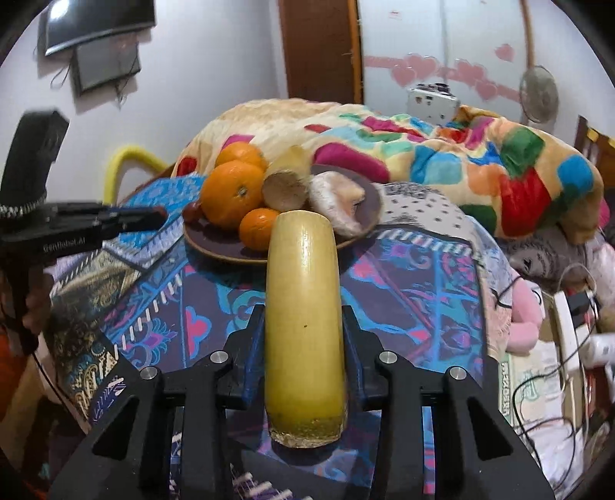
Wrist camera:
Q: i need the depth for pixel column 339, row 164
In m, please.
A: Close to 0.411 m.
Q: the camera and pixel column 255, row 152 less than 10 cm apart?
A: No.
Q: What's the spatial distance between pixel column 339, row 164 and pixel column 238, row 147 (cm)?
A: It's about 23.3 cm.
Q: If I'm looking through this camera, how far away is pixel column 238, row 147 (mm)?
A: 229 mm.
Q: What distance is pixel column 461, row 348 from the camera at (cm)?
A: Its depth is about 11.2 cm.
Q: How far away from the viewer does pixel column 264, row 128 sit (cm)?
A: Roughly 61.5 cm.
